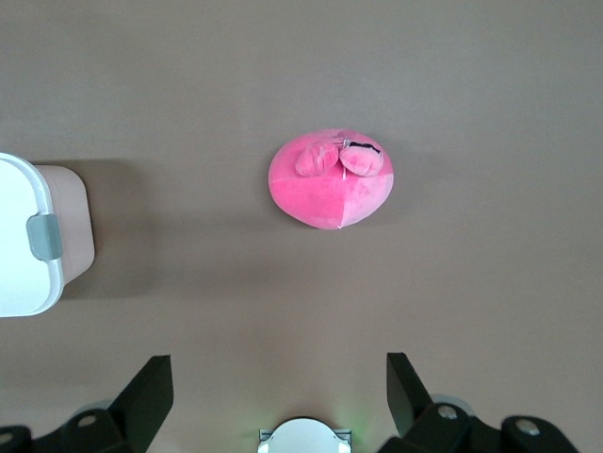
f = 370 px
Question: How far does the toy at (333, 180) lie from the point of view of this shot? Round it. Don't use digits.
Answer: Nineteen inches

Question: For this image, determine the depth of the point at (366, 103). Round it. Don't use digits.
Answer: Twenty-four inches

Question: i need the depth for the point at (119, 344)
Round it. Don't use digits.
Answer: Twenty-eight inches

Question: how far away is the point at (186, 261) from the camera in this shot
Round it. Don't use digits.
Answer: Twenty-six inches

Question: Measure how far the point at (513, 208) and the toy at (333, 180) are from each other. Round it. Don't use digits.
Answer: Fourteen inches

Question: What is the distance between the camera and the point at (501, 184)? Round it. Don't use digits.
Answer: Twenty-five inches

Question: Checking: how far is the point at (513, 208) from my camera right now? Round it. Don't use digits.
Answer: Twenty-five inches

